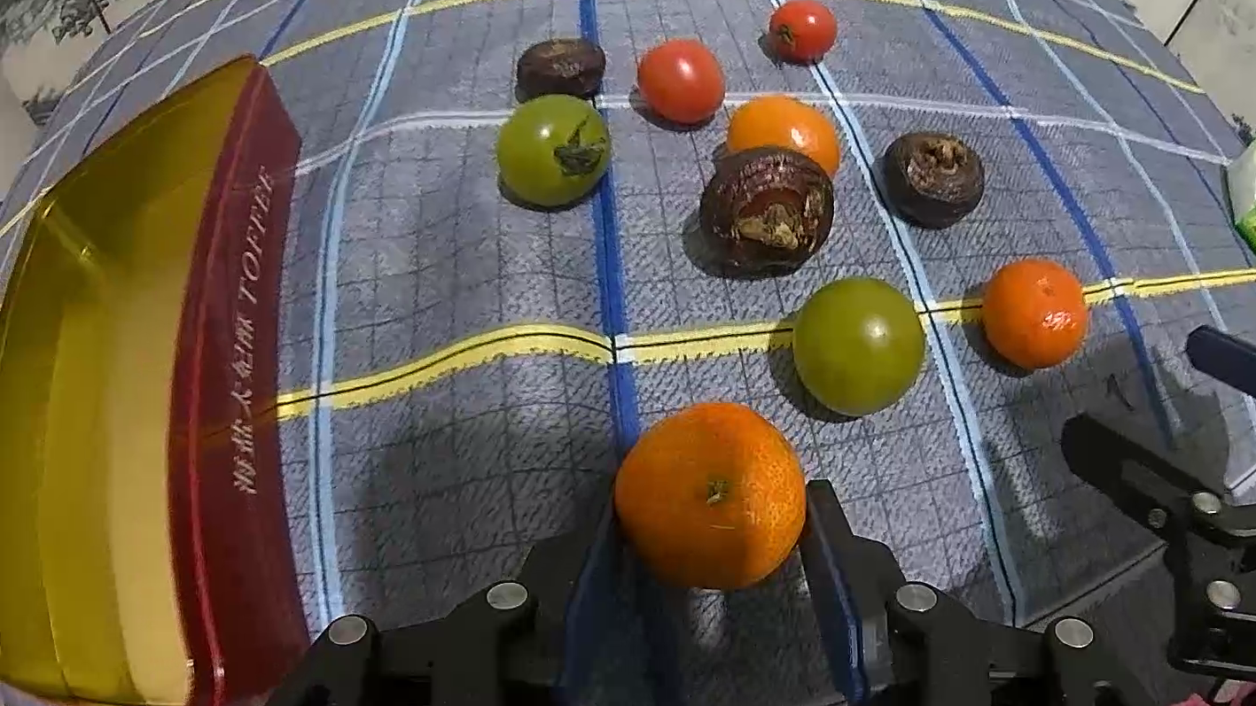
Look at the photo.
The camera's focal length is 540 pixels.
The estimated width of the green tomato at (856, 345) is 3.4cm.
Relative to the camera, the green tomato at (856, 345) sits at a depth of 12.9cm.
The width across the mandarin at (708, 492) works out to 3.7cm.
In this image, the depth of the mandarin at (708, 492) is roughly 9.7cm.
